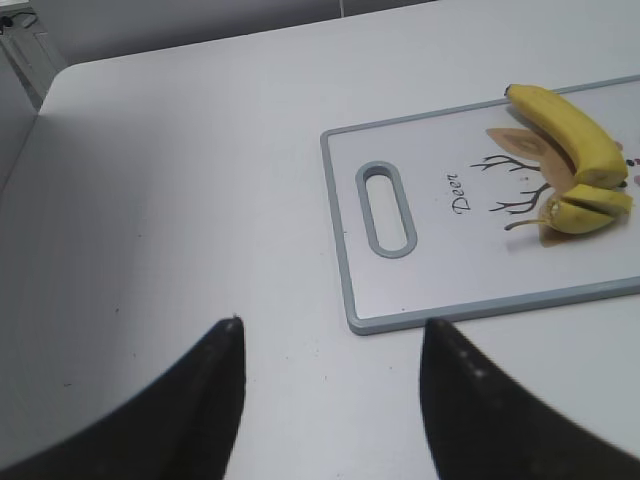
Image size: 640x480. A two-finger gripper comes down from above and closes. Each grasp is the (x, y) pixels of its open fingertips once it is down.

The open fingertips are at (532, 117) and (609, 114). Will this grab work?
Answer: No

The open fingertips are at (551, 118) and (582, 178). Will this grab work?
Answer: No

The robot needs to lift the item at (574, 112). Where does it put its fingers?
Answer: [[534, 160], [631, 165]]

